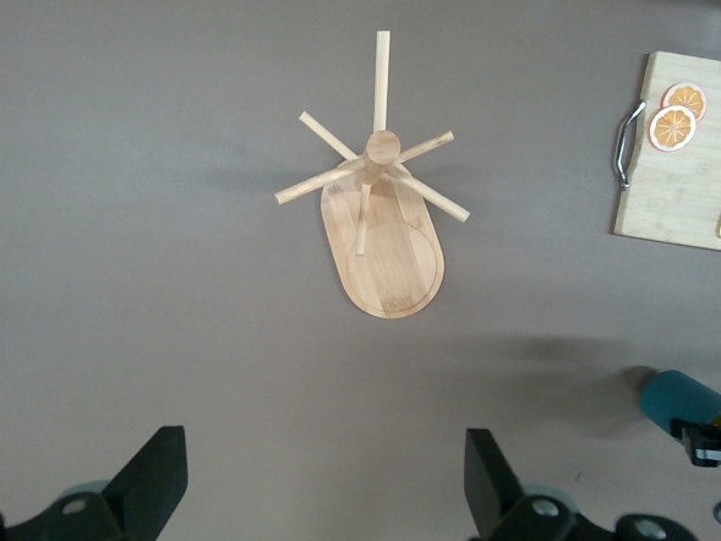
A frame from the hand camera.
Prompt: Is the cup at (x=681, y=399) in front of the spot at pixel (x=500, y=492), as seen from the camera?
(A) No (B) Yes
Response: A

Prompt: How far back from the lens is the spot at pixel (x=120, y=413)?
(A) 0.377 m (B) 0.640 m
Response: B

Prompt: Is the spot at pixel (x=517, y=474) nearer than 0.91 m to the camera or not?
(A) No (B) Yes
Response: B

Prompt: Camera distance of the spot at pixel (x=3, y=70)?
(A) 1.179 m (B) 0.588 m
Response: B

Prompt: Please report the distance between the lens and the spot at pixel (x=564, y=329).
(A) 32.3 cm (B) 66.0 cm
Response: B

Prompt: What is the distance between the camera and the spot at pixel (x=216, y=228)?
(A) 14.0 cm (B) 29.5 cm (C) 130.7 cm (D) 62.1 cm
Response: D

